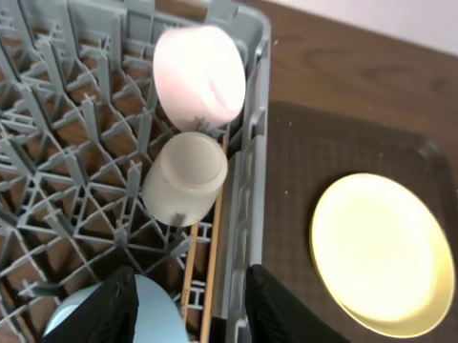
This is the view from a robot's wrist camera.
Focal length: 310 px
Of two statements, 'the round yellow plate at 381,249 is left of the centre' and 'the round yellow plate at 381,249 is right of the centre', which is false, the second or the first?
the first
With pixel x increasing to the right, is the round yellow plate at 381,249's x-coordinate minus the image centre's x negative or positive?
positive
